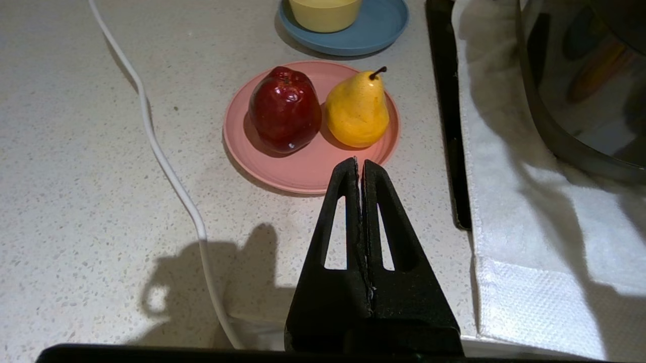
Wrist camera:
the spot at pixel x=244, y=133 z distance from camera (inches) = 14.1
nearer of the spot at pixel x=578, y=132 and the spot at pixel x=141, y=122 = spot at pixel x=578, y=132
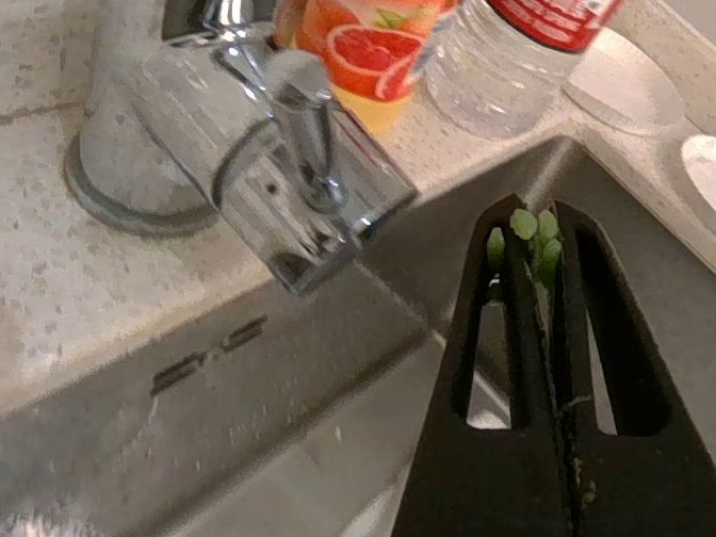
the spot at pixel x=606, y=196 z distance from camera (inches) = 17.0
nearer of the spot at pixel x=662, y=491 and the spot at pixel x=0, y=406 = spot at pixel x=662, y=491
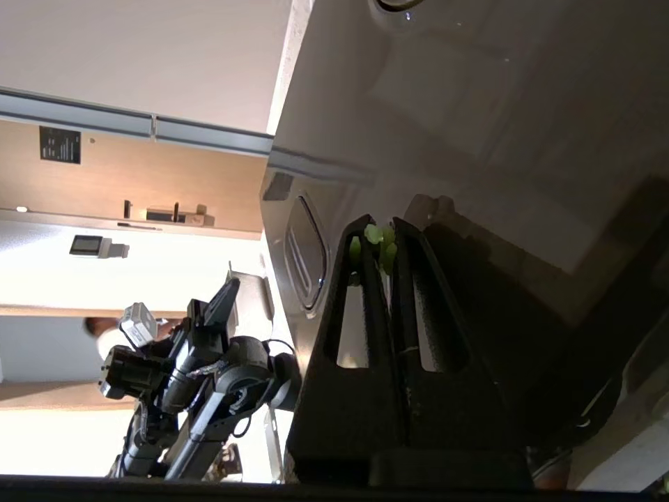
the spot at pixel x=238, y=458 z distance from camera (inches) = 44.3
nearer of the spot at pixel x=191, y=467 and the spot at pixel x=45, y=145 = spot at pixel x=191, y=467
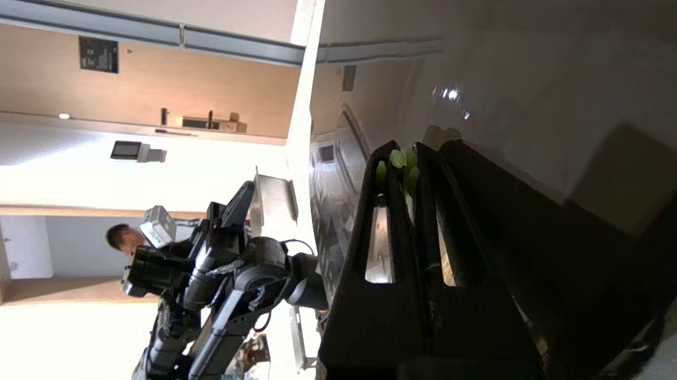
the spot at pixel x=240, y=295 z distance from camera (inches) = 23.5
nearer of the spot at pixel x=183, y=253 and the spot at pixel x=280, y=353 = spot at pixel x=183, y=253
